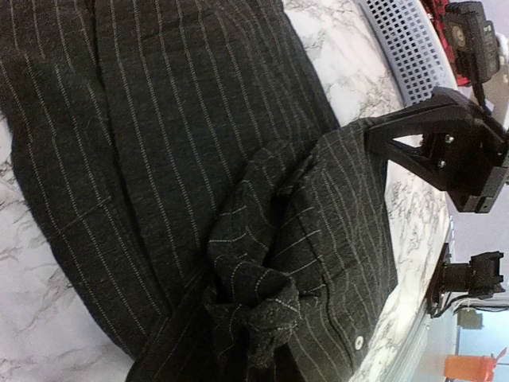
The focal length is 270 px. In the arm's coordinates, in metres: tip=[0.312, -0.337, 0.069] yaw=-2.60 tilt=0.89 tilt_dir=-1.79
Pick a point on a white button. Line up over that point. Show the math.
White button: at (359, 342)
Going straight down, the gripper lands at: (211, 315)
Gap right in the image ≈ 0.121 m
Gap up in the image ≈ -0.047 m
Image right, in the arm's axes = (cos(yaw), sin(yaw)) = (cos(-2.60), sin(-2.60)) = (-0.857, -0.516)
Image up, in the arm's axes = (-sin(yaw), cos(yaw)) = (0.516, -0.857)
Move = gap right × image right + gap up × image up = 0.121 × (-0.857, -0.516) + (-0.047) × (0.516, -0.857) = (-0.128, -0.022) m
New position = tip + move = (0.312, -0.337) + (-0.128, -0.022) = (0.184, -0.359) m
Distance to move = √((-0.128)² + (-0.022)²) = 0.130 m
Already lined up (within 0.02 m)? 0.130 ≥ 0.02, so no
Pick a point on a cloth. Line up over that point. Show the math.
Cloth: at (216, 232)
Going straight down, the gripper lands at: (211, 315)
Gap right in the image ≈ 0.000 m
Gap up in the image ≈ 0.041 m
Image right, in the arm's axes = (cos(yaw), sin(yaw)) = (cos(-2.60), sin(-2.60)) = (-0.857, -0.516)
Image up, in the arm's axes = (-sin(yaw), cos(yaw)) = (0.516, -0.857)
Move = gap right × image right + gap up × image up = 0.000 × (-0.857, -0.516) + 0.041 × (0.516, -0.857) = (0.021, -0.035) m
New position = tip + move = (0.312, -0.337) + (0.021, -0.035) = (0.333, -0.372) m
Distance to move = √(0.021² + (-0.035)²) = 0.041 m
Already lined up (within 0.02 m)? 0.041 ≥ 0.02, so no
